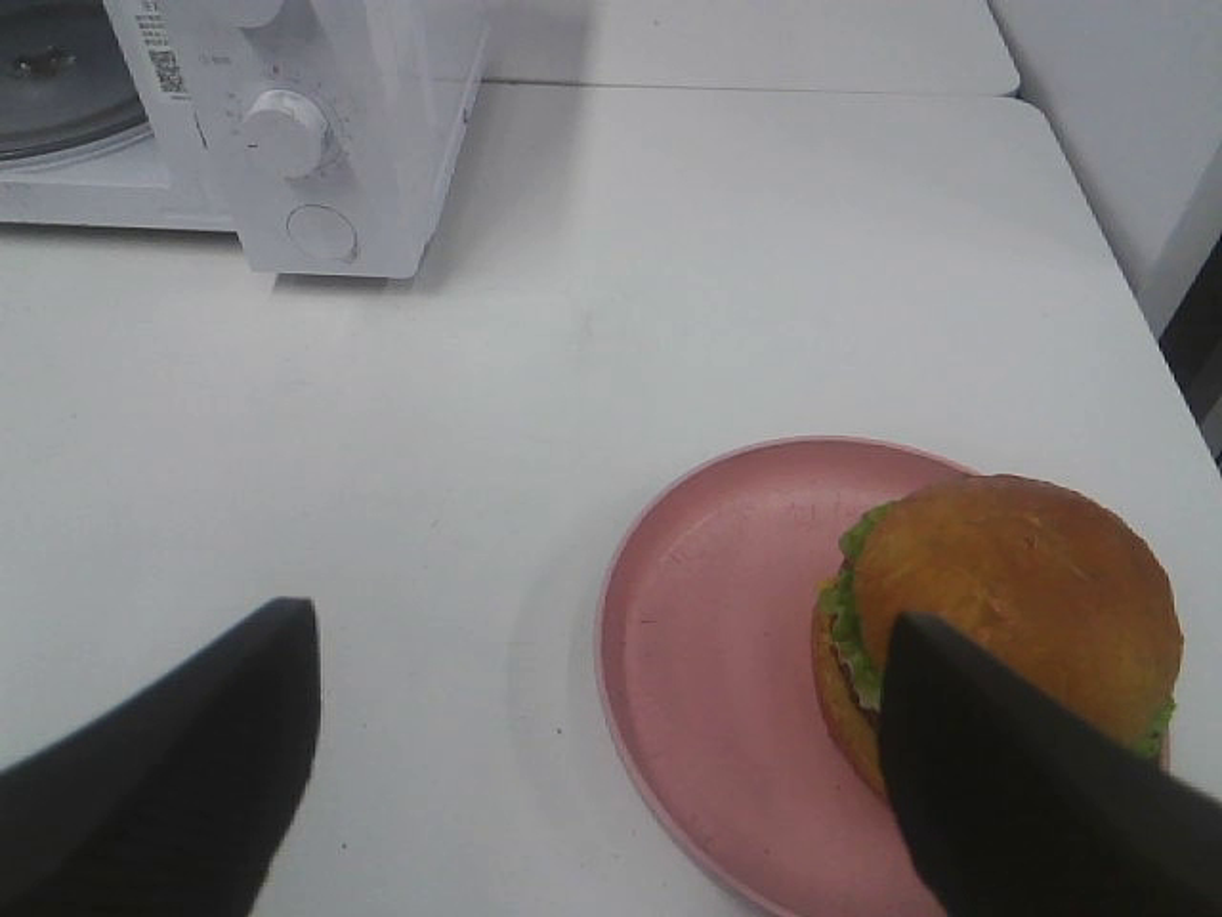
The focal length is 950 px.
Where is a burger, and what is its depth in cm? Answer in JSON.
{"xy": [1012, 595], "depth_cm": 29.2}
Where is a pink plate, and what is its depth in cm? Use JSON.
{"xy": [716, 652], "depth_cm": 37.9}
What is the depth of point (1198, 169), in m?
0.50
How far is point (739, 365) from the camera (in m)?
0.50
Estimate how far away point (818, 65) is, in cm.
70.9
